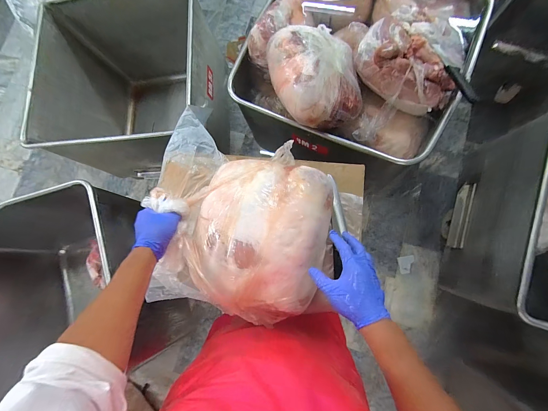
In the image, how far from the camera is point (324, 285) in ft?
1.464

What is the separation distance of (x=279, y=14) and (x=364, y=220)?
3.290 feet

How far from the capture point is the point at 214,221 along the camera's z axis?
0.519 metres

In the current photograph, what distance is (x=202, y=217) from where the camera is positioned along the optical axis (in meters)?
0.537

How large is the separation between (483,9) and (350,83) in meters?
0.481

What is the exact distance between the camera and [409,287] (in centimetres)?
127.2

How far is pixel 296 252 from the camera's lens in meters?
0.485

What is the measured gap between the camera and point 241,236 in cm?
49.1

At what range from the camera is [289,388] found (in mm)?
292

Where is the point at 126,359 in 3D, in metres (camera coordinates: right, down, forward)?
(-0.215, 0.223, 0.367)

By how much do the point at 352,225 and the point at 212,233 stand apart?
34.8 centimetres

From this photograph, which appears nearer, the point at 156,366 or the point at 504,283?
the point at 504,283

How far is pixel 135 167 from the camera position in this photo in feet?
3.978

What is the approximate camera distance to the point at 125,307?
39.8cm

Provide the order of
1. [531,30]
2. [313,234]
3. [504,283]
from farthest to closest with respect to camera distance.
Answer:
1. [531,30]
2. [504,283]
3. [313,234]

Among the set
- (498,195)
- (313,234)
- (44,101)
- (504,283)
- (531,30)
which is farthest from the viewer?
(531,30)

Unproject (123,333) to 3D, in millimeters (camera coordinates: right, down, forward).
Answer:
(-226, 193, 381)

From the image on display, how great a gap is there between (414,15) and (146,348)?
146.9 cm

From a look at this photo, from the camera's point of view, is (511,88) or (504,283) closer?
(504,283)

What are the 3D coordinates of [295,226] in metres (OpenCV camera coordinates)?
(0.042, 0.041, 0.485)

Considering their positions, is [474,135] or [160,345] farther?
[474,135]

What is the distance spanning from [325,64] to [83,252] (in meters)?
1.460

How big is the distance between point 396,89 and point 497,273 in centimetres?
62.8
